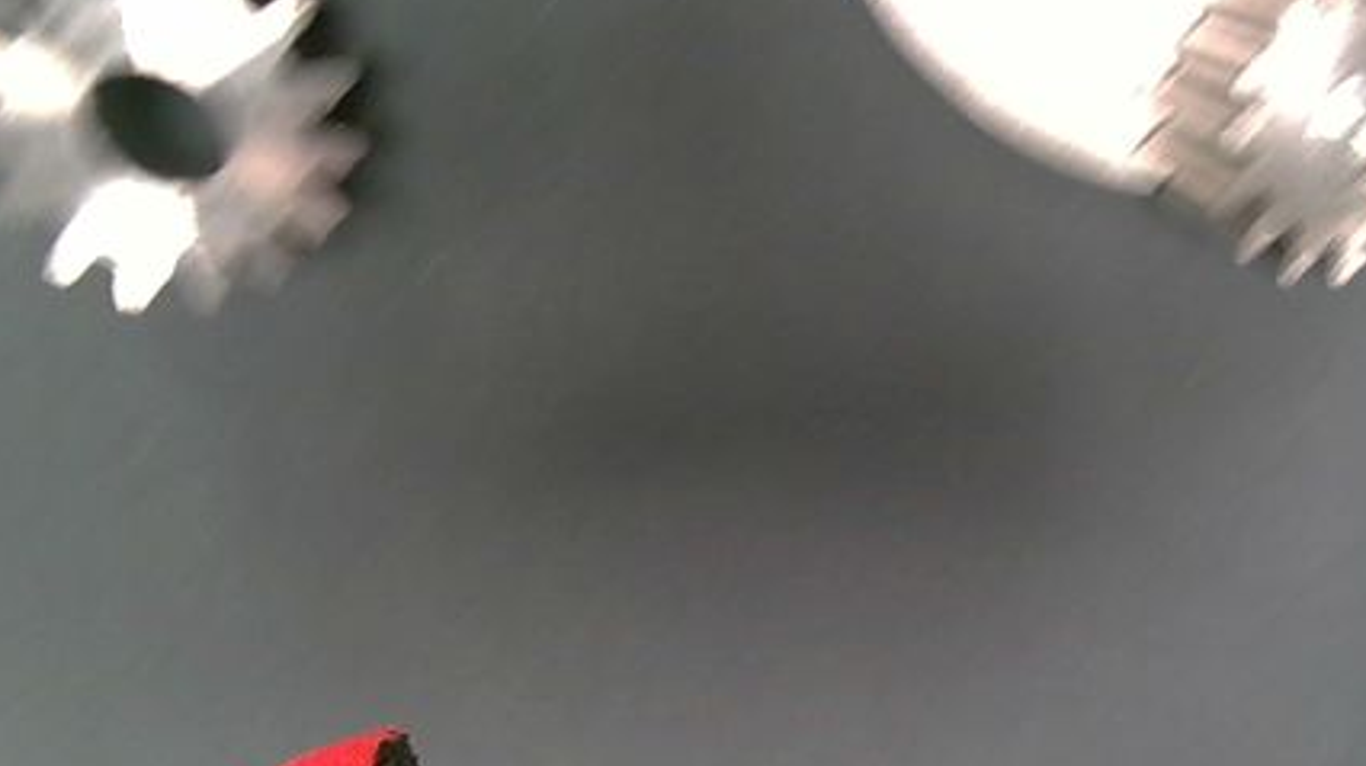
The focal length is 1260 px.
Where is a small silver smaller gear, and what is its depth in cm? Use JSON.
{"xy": [88, 24], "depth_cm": 13.9}
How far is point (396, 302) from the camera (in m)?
0.184
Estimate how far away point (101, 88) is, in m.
0.144
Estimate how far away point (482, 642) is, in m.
0.214
